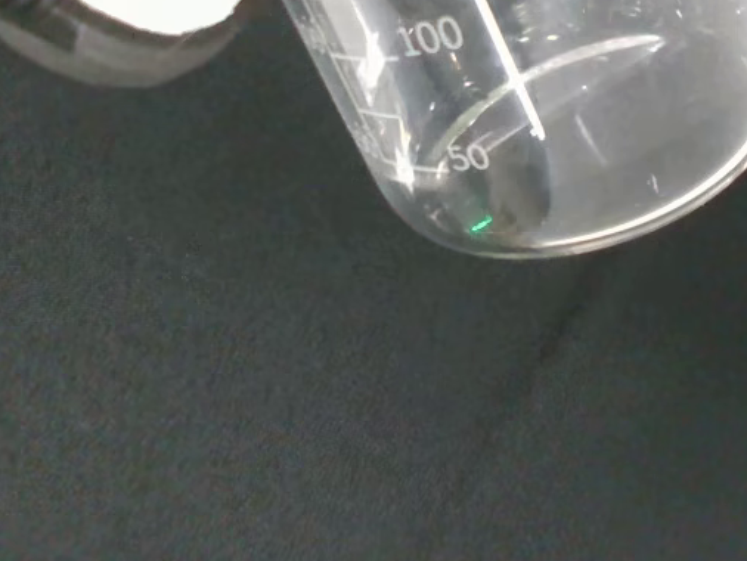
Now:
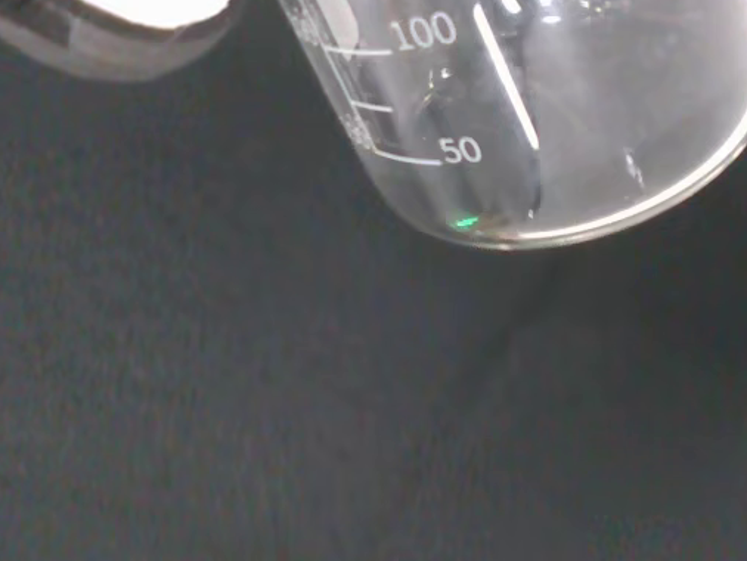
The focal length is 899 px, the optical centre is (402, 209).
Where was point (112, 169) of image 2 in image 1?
[41, 180]
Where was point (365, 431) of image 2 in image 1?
[360, 489]
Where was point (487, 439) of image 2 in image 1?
[508, 496]
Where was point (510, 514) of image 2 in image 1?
out of view
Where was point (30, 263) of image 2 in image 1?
out of view
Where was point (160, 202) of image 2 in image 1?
[100, 219]
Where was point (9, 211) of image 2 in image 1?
out of view
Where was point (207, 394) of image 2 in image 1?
[166, 448]
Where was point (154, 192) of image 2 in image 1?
[93, 207]
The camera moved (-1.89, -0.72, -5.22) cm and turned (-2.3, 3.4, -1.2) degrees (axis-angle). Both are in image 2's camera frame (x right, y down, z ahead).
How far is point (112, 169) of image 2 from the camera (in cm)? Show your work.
Match in image 1: (41, 180)
Lens distortion: small
Corrected for the turn = (41, 180) rotated by (2.3, -3.4, 1.2) degrees = (-22, 134)
Parallax in x = -22 − 112 = -134 px
Pixels from centre = -22 − 402 = -424 px
Depth = (focal length × move right − pixels from centre × move ahead) / parallax = (899 × (-1.89) − (-424) × (-5.22)) / (-134) = (-1699.11 − 2213.28) / (-134) = -3912.39 / (-134) = 29.2 cm
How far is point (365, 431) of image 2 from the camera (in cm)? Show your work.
Match in image 1: (360, 489)
Lens distortion: small
Corrected for the turn = (360, 489) rotated by (2.3, -3.4, 1.2) degrees = (302, 450)
Parallax in x = 302 − 365 = -63 px
Pixels from centre = 302 − 402 = -100 px
Depth = (focal length × move right − pixels from centre × move ahead) / parallax = (899 × (-1.89) − (-100) × (-5.22)) / (-63) = (-1699.11 − 522) / (-63) = -2221.11 / (-63) = 35.3 cm
